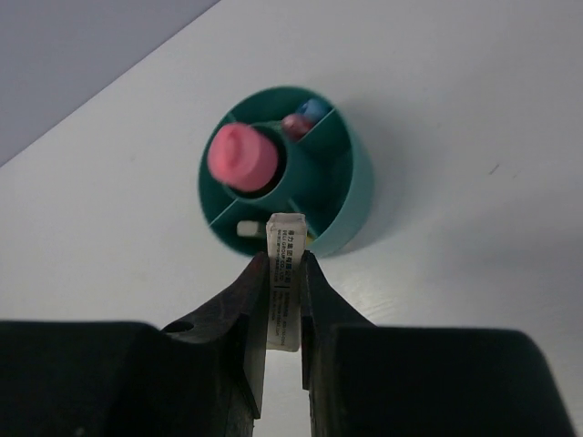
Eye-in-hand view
The 3D distance between the spot at (x=377, y=411) and the spot at (x=547, y=91) comes to 36.4 cm.
The image puts the spot at (x=406, y=76) at a depth of 35.8 cm.
Taking depth into account, the spot at (x=106, y=152) and the spot at (x=121, y=188) are 7.4 cm apart.
Relative to the camera, the spot at (x=121, y=188) sits at a depth of 50.6 cm.
Judging by eye, the spot at (x=291, y=318) is 13.8 cm from the camera.
From the spot at (x=291, y=318) to the spot at (x=406, y=76) it is 30.5 cm.
